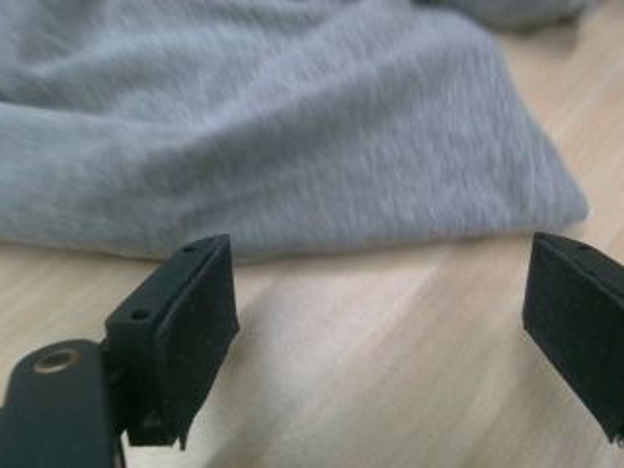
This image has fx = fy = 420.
pixel [147, 34] z-depth (mm)	161
depth to pixel [18, 233] (mm)	122
pixel [244, 63] depth (from camera) (mm)	156
